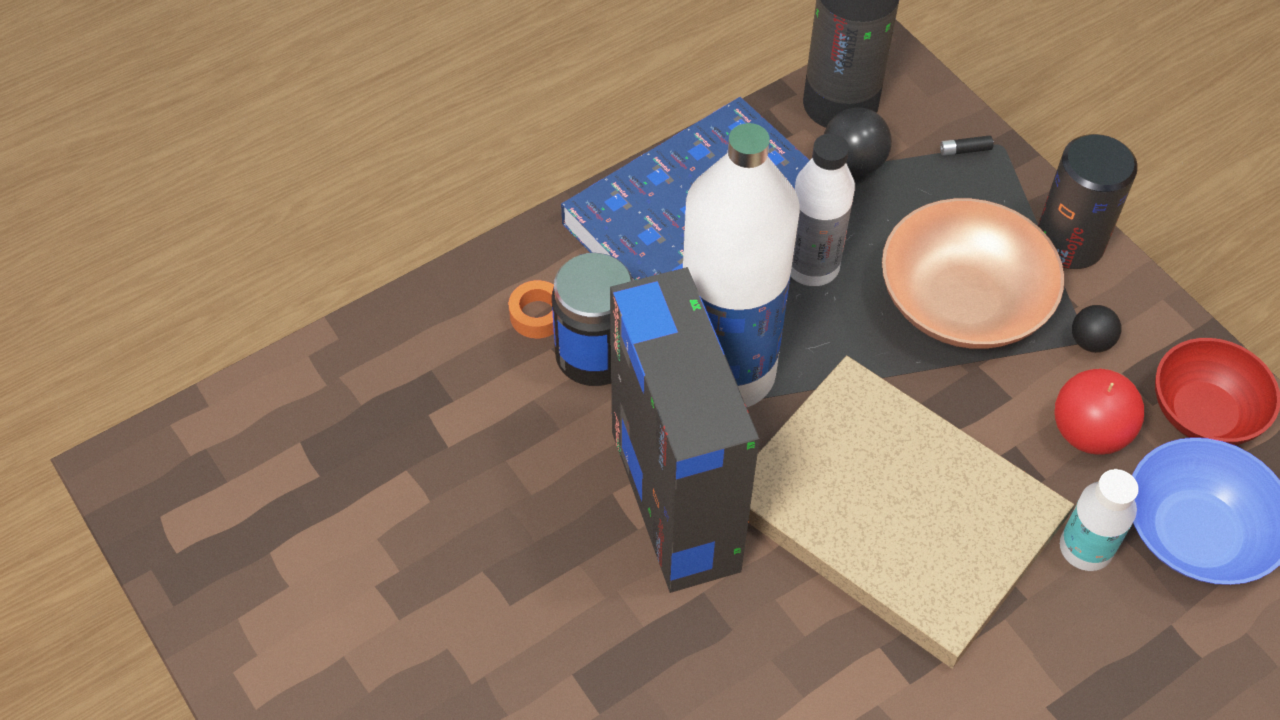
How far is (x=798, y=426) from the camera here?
1382 millimetres

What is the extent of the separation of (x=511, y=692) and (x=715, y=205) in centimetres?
41.6

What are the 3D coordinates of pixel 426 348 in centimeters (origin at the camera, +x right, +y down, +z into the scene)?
(-19.2, -1.0, 145.5)

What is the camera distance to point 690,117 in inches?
109.10

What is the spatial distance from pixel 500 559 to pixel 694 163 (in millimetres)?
436

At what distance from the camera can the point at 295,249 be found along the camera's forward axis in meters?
2.610

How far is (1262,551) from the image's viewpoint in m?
1.330

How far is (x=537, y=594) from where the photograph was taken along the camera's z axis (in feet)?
4.341

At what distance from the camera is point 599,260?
1.371 m

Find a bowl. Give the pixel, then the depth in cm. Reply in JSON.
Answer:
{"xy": [1216, 391], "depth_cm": 143.1}

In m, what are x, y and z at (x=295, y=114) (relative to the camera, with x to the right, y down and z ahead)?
(-0.591, -0.421, 2.768)

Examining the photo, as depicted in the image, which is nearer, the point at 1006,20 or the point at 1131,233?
the point at 1131,233

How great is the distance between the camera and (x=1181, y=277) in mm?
2592

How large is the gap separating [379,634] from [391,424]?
0.197 m

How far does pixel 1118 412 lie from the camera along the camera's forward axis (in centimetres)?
134.8

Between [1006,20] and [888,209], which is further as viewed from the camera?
[1006,20]

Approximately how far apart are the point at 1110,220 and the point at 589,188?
0.476 meters
